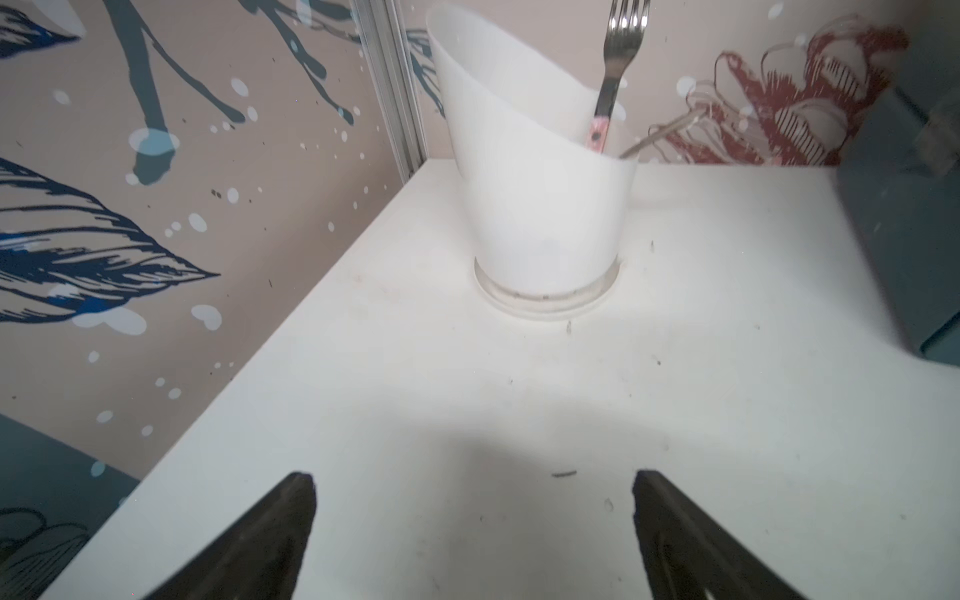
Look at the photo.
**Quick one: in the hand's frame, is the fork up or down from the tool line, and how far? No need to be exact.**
12 cm up

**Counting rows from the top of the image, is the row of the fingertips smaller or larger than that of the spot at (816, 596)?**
Smaller

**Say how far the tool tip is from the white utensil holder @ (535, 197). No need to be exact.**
Around 14 cm

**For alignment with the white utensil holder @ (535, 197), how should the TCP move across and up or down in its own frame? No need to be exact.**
3 cm right, then 5 cm up

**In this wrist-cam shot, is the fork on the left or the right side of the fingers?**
Right

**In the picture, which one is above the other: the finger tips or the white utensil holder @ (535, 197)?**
The white utensil holder @ (535, 197)

